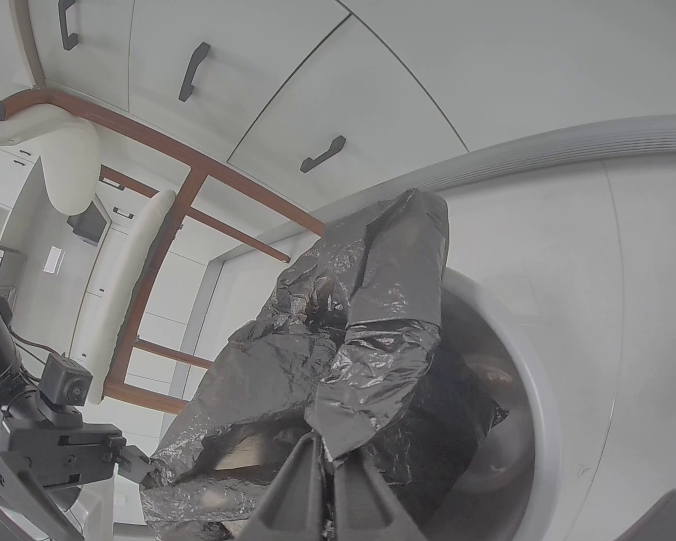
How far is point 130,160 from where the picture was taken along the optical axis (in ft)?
1.615

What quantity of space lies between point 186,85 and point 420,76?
28.7 centimetres

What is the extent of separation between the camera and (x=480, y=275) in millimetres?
340

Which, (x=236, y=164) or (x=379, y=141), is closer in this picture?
(x=379, y=141)

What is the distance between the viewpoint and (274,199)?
429 mm

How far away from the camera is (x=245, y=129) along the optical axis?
14.31 inches

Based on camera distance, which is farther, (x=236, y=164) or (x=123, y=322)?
(x=236, y=164)

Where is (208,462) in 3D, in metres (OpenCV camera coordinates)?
(-0.067, 0.099, 0.098)

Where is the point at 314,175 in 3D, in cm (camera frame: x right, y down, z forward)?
(-4.1, -17.3, 44.7)

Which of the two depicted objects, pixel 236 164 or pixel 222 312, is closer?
pixel 236 164

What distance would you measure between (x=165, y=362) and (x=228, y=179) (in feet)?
4.788

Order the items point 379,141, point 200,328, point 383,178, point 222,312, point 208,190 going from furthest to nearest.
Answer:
point 200,328 > point 222,312 > point 208,190 > point 383,178 > point 379,141

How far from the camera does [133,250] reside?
0.266 m

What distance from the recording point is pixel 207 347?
1.223 meters

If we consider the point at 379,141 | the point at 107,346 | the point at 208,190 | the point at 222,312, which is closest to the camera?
the point at 107,346

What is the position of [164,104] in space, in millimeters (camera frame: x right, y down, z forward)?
(-275, -279, 318)

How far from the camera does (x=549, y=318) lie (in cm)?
24.7

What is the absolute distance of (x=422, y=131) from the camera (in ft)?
0.973

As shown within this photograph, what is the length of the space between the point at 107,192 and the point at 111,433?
1.010 m

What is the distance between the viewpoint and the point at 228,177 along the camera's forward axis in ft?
1.243

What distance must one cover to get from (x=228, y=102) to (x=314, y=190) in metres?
0.229

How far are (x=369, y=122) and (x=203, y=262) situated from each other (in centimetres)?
147.2

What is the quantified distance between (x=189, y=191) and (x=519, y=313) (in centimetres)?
52.0
